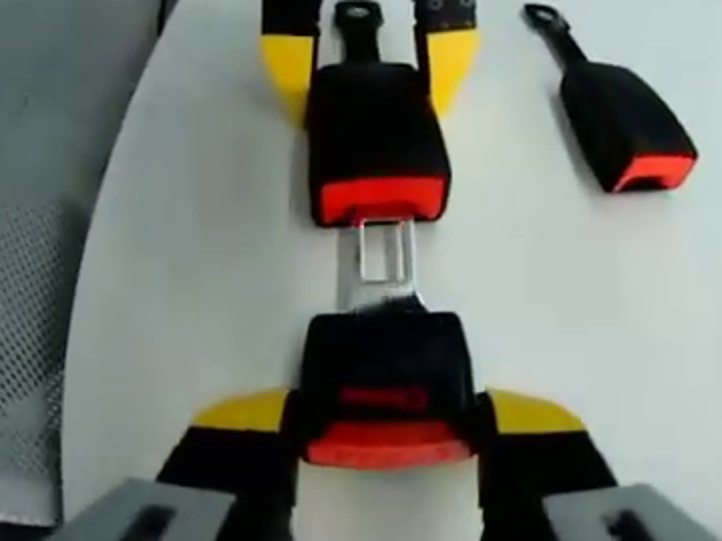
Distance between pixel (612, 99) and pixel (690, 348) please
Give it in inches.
Somewhere around 4.6 inches.
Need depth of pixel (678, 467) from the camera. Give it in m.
0.118 metres, roughly.
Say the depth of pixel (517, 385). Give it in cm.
Roughly 13.6 centimetres from the viewpoint.
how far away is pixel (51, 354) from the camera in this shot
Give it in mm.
Depth: 145 millimetres.
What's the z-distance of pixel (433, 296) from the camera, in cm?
Maybe 15.0 centimetres.
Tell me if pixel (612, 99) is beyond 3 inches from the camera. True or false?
True
